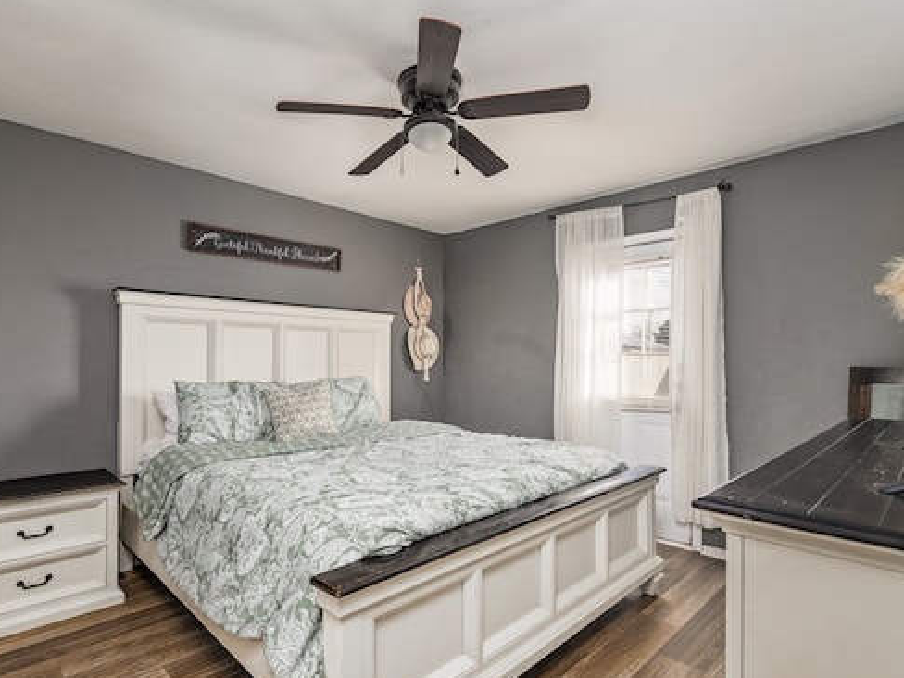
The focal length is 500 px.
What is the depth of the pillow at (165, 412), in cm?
300.1
